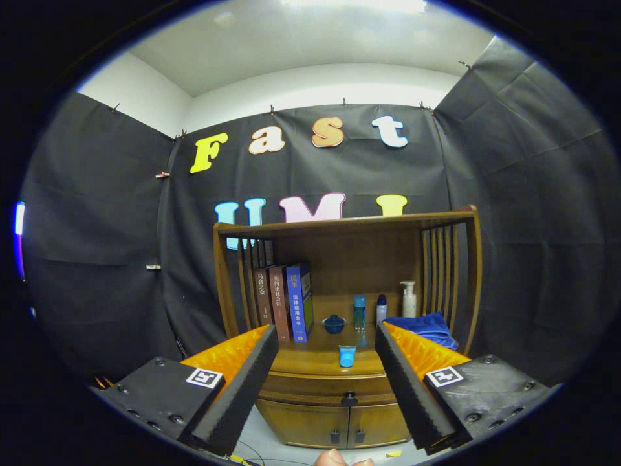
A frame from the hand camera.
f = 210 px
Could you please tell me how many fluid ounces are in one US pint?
16 US fluid ounces

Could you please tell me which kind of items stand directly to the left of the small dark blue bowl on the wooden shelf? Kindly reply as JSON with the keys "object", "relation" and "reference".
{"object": "books", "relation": "next to", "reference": "small dark blue bowl"}

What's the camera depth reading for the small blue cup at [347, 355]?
42.2 centimetres or so.

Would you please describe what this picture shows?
A wide-angle view past two dark gripper jaws shows a wooden cabinet holding books, bottles and other small items, in front of black sheeting decorated with colourful letters.

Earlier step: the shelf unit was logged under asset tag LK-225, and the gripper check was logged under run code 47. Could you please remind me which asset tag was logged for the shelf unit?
The shelf unit was logged under asset tag LK-225.

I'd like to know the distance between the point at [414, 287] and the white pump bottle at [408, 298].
Somewhere around 10.3 centimetres.

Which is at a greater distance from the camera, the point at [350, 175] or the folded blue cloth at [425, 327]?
That would be the point at [350, 175].

